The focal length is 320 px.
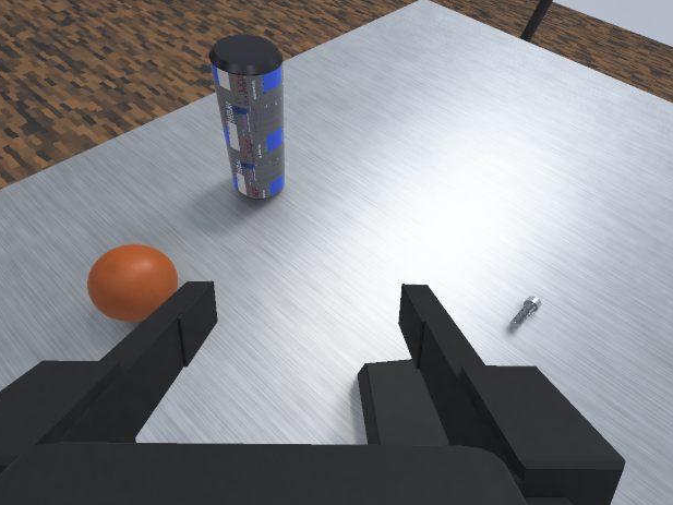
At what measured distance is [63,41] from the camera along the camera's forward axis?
187.8cm

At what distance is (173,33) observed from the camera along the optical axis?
2082mm

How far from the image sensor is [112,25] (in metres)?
2.044

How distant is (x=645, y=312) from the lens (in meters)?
0.313

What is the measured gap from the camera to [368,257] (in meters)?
0.309

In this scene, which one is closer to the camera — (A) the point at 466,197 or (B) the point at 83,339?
(B) the point at 83,339

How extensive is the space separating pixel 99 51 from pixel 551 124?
239.2 centimetres

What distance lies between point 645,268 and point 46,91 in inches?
92.42

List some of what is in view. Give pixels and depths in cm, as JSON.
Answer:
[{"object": "bolt", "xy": [526, 311], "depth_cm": 28.6}, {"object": "ball", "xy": [131, 281], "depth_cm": 21.2}, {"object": "can", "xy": [251, 111], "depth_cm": 24.7}]

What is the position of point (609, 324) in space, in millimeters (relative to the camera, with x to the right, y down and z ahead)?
(252, 67, 301)

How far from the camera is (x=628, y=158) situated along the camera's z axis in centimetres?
45.6

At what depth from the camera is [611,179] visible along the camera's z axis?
0.424m

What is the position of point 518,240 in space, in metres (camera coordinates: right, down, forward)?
(0.193, -0.012, 0.345)

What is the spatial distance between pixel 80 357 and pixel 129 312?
5.8 cm

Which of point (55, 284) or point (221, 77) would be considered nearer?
point (221, 77)

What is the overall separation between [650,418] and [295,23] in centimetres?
282.6

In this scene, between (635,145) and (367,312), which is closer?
(367,312)

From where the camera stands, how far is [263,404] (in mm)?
229
